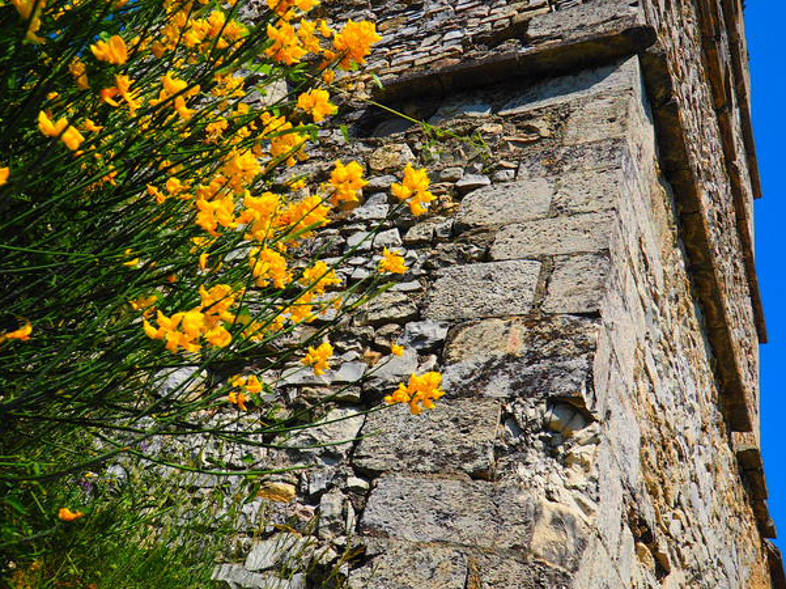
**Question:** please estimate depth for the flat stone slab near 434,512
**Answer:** approx. 2.96 m

